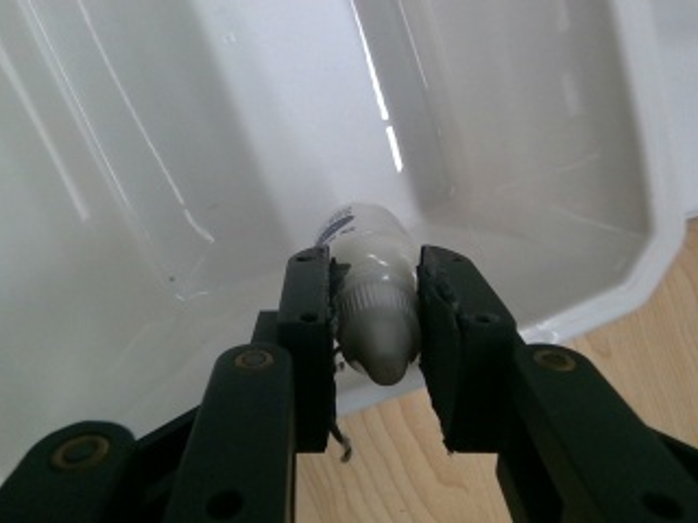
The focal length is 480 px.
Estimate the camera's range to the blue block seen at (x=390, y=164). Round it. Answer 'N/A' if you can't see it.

N/A

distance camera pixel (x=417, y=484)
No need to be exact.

Pixel (x=417, y=484) sits 264 millimeters from the camera.

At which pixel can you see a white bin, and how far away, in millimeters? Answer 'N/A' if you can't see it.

(x=73, y=219), 206 millimeters

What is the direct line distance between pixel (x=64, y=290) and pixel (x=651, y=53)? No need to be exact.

A straight line from pixel (x=64, y=290) to pixel (x=651, y=53) would be 245 millimeters long.

